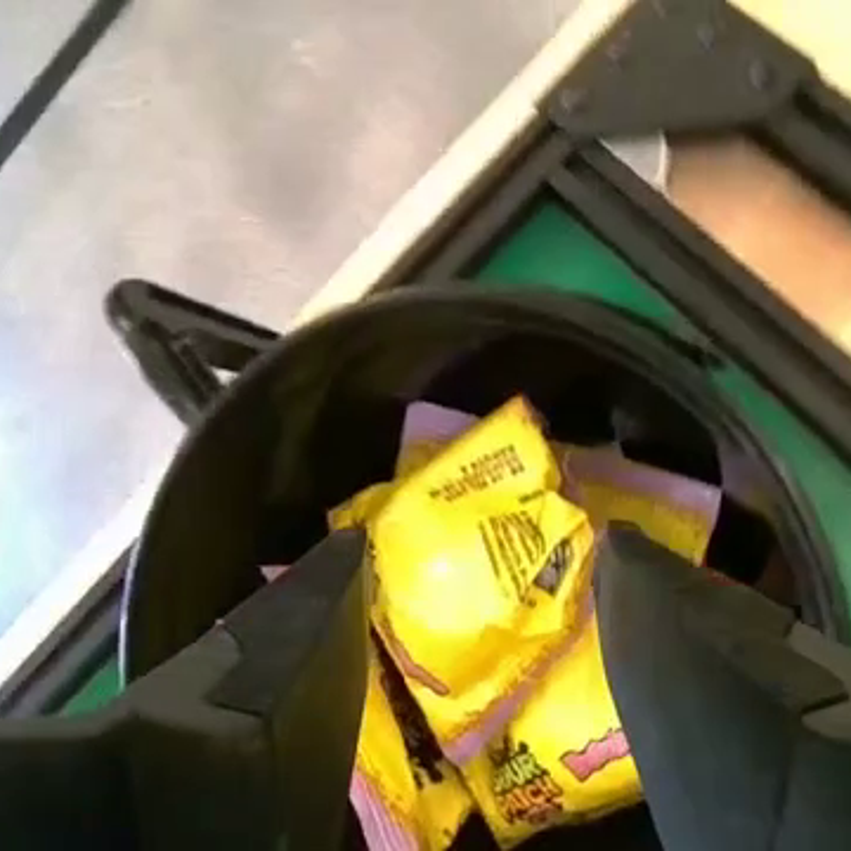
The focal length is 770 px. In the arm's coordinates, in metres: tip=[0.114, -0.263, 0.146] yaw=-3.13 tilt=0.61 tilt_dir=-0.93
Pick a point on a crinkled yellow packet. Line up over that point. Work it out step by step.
Crinkled yellow packet: at (481, 535)
Going straight down, the gripper lands at: (576, 544)
Gap right in the picture ≈ -0.022 m
Gap up in the picture ≈ 0.002 m
Picture right, in the arm's axes = (cos(yaw), sin(yaw)) = (cos(-3.13), sin(-3.13)) = (-1.000, -0.012)
Picture up, in the arm's axes = (-sin(yaw), cos(yaw)) = (0.012, -1.000)
Move = gap right × picture right + gap up × picture up = -0.022 × (-1.000, -0.012) + 0.002 × (0.012, -1.000) = (0.022, -0.002) m
New position = tip + move = (0.114, -0.263) + (0.022, -0.002) = (0.136, -0.265) m
Length of the move = √(0.022² + (-0.002)²) = 0.022 m
Lined up before the move (within 0.02 m)? 0.022 ≥ 0.02, so no
